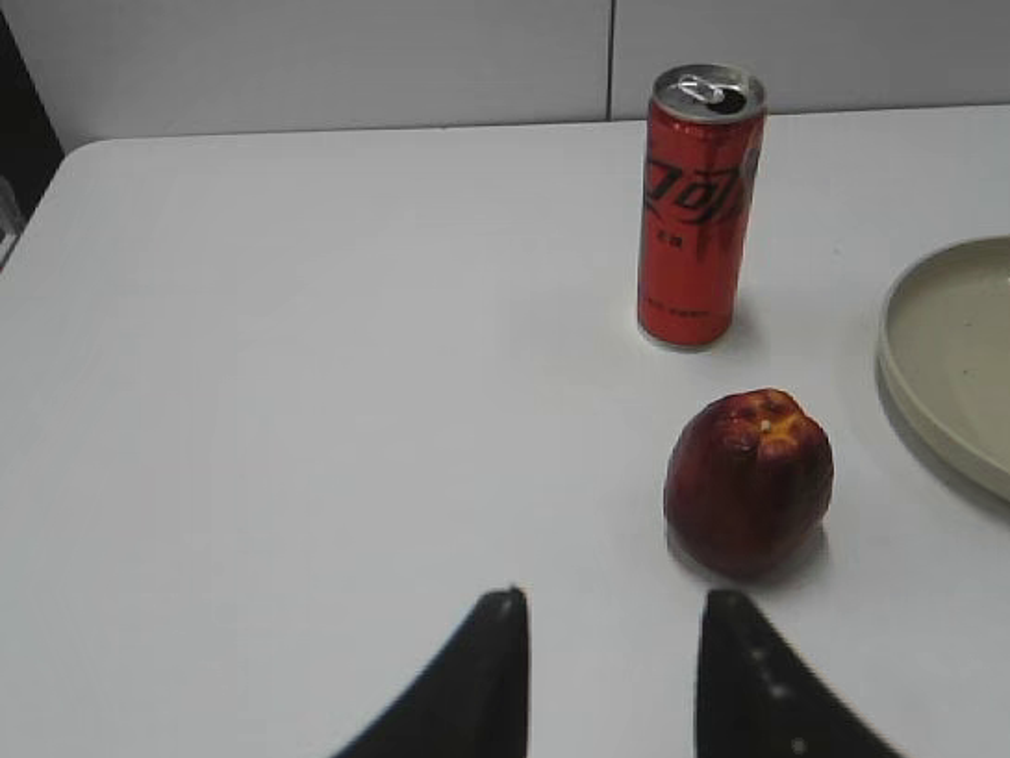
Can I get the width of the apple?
~7.3 cm
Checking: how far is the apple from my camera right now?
~33.4 cm
